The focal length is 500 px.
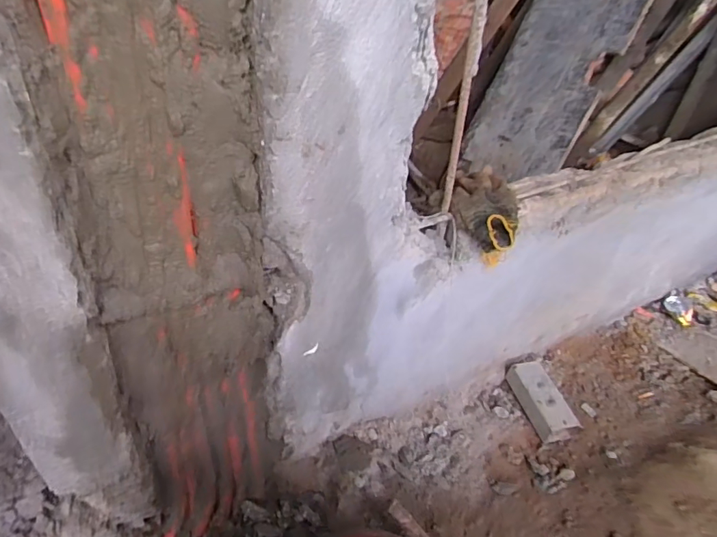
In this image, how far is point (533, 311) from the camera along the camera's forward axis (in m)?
1.08

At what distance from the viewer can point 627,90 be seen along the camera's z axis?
1.35 m

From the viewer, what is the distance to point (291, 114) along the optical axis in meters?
0.53

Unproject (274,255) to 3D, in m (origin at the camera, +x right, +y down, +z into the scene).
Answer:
(-0.111, -0.017, 0.655)

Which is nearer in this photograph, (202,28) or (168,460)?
(202,28)

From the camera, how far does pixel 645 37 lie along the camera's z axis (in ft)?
5.04

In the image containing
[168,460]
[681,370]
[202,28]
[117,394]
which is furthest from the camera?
[681,370]

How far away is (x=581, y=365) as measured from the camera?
3.963 ft

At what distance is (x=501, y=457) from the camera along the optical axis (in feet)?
3.26

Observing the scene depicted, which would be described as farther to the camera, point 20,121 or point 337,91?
point 337,91

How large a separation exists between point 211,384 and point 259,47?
49.6 cm

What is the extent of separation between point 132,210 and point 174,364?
0.25m

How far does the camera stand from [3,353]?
1.717ft

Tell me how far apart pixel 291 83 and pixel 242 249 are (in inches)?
8.81

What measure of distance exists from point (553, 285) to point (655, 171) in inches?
11.91

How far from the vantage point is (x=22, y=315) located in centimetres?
51.0

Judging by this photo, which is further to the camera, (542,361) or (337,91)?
(542,361)

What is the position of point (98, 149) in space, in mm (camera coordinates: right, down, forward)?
(-249, -114, 477)

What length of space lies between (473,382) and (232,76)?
2.802 feet

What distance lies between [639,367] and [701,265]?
0.41m

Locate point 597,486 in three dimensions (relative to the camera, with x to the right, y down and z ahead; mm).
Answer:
(455, 414, 948)

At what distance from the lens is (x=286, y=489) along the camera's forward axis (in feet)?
3.24

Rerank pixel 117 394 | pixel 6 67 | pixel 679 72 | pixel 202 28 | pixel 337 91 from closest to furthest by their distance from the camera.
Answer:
pixel 6 67 → pixel 202 28 → pixel 337 91 → pixel 117 394 → pixel 679 72
